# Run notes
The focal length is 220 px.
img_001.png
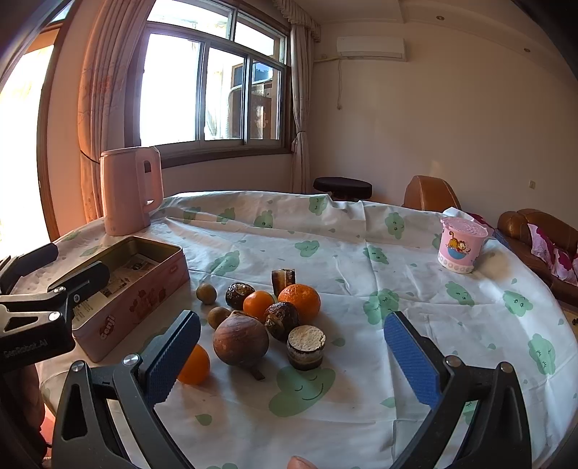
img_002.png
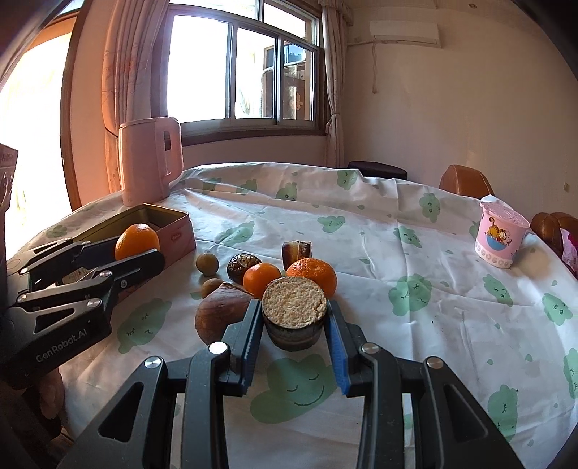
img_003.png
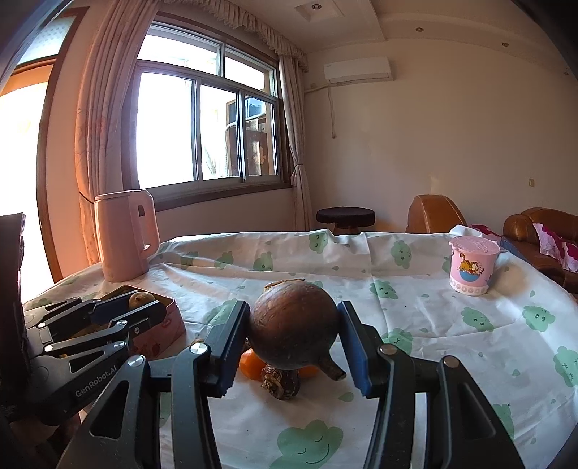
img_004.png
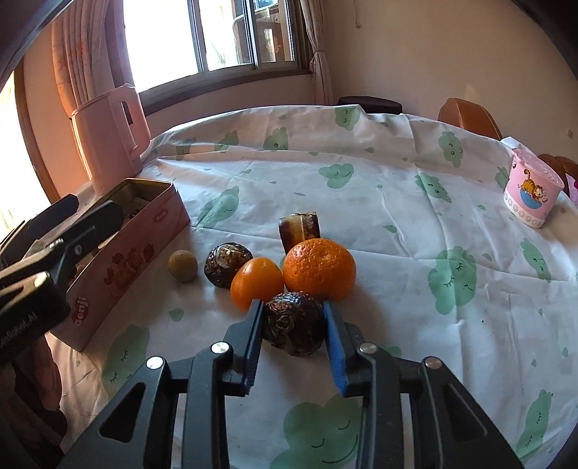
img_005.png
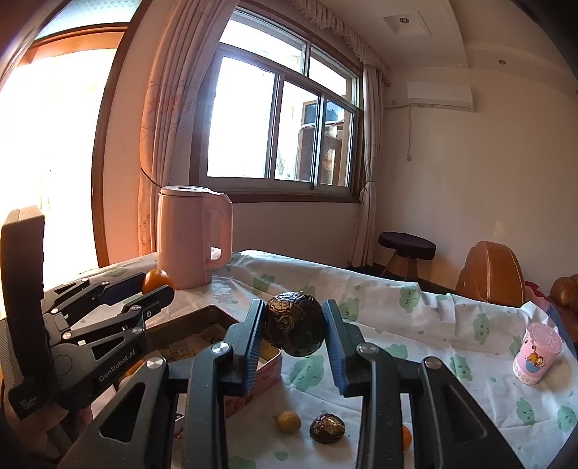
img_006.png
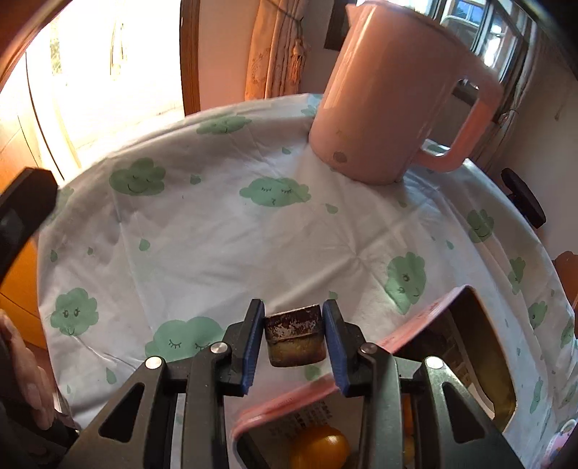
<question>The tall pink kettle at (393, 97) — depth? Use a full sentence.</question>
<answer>The tall pink kettle at (393, 97) has a depth from the camera of 16.4 centimetres.</answer>
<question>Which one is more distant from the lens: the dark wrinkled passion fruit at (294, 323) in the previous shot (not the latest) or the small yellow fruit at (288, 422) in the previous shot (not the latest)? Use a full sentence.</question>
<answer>Of the dark wrinkled passion fruit at (294, 323) in the previous shot (not the latest) and the small yellow fruit at (288, 422) in the previous shot (not the latest), the one farther from the camera is the small yellow fruit.</answer>
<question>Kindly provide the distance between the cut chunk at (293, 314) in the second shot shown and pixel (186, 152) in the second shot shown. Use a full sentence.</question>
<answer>The estimated distance from pixel (186, 152) in the second shot shown to the cut chunk at (293, 314) in the second shot shown is 139.5 centimetres.</answer>
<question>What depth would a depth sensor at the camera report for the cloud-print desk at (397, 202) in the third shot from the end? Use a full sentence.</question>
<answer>From the look of it, the cloud-print desk at (397, 202) in the third shot from the end is 21.1 centimetres from the camera.</answer>
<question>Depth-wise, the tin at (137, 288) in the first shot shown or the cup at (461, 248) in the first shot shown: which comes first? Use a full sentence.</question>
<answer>Between the tin at (137, 288) in the first shot shown and the cup at (461, 248) in the first shot shown, the one more in the foreground is the tin.</answer>
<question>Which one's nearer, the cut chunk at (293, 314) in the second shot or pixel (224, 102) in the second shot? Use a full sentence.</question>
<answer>Between the cut chunk at (293, 314) in the second shot and pixel (224, 102) in the second shot, the one closer to the camera is the cut chunk at (293, 314) in the second shot.</answer>
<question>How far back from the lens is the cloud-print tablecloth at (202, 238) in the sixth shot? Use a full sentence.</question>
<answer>The cloud-print tablecloth at (202, 238) in the sixth shot sits 17.7 centimetres from the camera.</answer>
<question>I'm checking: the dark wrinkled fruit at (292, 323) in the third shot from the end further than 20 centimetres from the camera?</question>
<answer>no</answer>
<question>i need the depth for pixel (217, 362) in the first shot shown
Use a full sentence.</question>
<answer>Along the camera's viewing axis, pixel (217, 362) in the first shot shown is 18.1 centimetres out.</answer>
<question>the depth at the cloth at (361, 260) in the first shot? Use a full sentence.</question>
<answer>Relative to the camera, the cloth at (361, 260) in the first shot sits at a depth of 35.9 centimetres.</answer>
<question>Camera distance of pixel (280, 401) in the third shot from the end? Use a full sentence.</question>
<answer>Pixel (280, 401) in the third shot from the end has a depth from the camera of 10.2 centimetres.</answer>
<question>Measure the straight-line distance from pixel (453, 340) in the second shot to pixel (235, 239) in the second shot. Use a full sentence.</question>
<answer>Measured in 3D, the distance from pixel (453, 340) in the second shot to pixel (235, 239) in the second shot is 28.6 centimetres.</answer>
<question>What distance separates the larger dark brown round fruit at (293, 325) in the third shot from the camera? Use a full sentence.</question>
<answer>The depth of the larger dark brown round fruit at (293, 325) in the third shot is 9.5 centimetres.</answer>
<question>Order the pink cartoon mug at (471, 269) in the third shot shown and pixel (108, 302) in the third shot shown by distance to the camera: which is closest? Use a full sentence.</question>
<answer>Of the pink cartoon mug at (471, 269) in the third shot shown and pixel (108, 302) in the third shot shown, the camera is closer to pixel (108, 302) in the third shot shown.</answer>
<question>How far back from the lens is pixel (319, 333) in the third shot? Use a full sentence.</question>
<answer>The camera sees pixel (319, 333) in the third shot at a depth of 9.7 centimetres.</answer>
